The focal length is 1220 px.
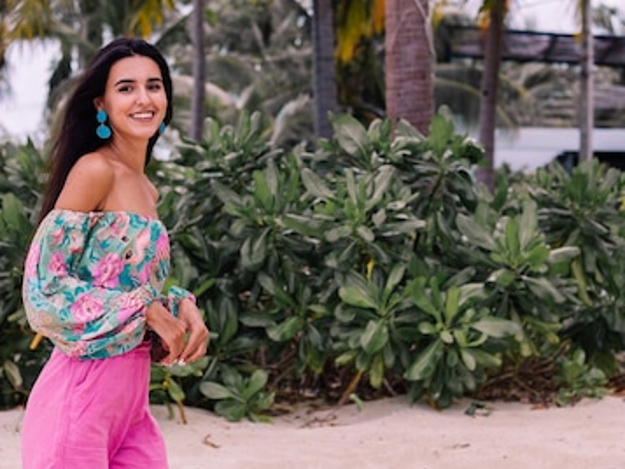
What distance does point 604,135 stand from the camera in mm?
24574

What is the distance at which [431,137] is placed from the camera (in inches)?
220

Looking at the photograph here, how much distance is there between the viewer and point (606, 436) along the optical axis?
4659 millimetres

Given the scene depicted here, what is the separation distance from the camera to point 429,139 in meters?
5.59

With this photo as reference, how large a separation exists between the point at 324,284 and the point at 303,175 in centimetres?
51

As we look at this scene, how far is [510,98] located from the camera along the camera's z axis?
29120mm

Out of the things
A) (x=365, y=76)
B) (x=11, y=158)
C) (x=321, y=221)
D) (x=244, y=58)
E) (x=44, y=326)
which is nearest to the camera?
(x=44, y=326)

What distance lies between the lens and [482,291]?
16.3 ft

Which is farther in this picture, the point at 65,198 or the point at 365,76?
the point at 365,76

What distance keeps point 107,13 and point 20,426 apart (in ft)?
82.0

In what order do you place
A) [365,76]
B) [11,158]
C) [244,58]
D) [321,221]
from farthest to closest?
[244,58] > [365,76] > [11,158] > [321,221]

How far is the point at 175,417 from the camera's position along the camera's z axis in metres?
5.14

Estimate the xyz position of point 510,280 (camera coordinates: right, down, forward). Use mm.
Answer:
(828, 194, 5091)

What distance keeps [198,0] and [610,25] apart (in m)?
20.1

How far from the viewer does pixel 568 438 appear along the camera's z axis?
462 cm

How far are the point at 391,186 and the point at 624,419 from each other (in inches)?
55.1

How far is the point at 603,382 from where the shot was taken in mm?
5636

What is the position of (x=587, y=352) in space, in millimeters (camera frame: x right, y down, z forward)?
(1355, 582, 6004)

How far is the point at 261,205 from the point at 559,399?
1.59 m

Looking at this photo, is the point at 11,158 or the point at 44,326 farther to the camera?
the point at 11,158

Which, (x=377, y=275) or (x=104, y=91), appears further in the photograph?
(x=377, y=275)

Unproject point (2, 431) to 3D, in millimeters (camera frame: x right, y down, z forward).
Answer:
(-1273, 808, 5028)

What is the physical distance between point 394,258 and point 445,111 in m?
0.72
